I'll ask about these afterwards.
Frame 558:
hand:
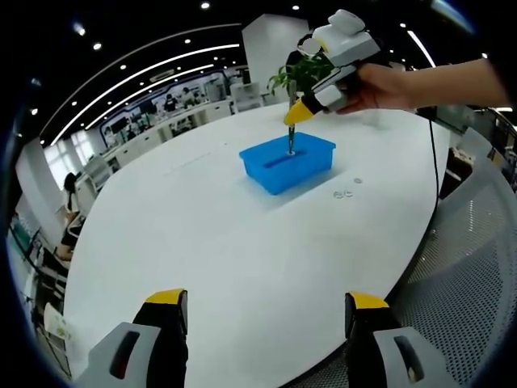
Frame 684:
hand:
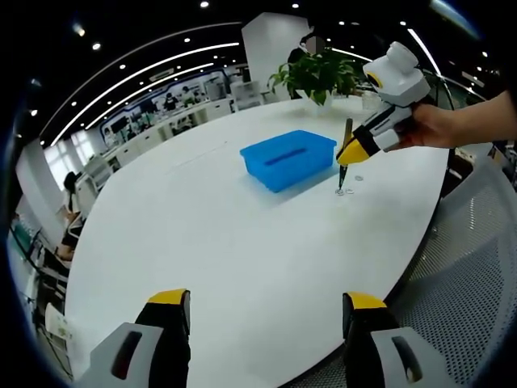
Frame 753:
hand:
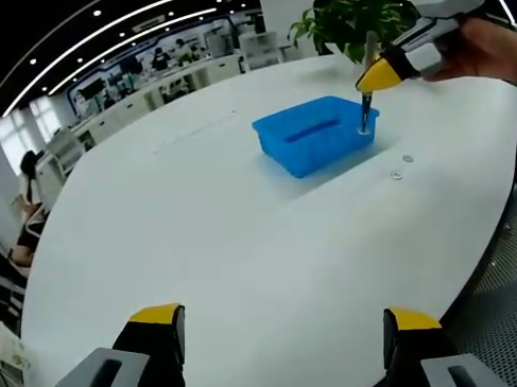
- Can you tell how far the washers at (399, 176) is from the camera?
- Approximately 9.9 inches
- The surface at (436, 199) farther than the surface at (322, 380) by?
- Approximately 3.5 inches
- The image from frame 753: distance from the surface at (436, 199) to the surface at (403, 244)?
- Approximately 3.4 inches
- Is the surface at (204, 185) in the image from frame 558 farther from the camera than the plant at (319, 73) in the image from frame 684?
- No
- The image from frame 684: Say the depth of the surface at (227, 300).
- Approximately 6.8 inches
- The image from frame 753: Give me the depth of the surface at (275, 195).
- Approximately 11.1 inches
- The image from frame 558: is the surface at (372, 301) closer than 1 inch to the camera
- No
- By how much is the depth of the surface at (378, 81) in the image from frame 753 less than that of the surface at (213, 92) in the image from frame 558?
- 91.6 inches
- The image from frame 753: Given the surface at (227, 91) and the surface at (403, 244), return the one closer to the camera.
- The surface at (403, 244)
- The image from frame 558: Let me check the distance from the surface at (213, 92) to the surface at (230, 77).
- Approximately 121.4 inches
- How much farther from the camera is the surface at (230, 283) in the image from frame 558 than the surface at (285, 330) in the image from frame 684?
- 2.0 inches
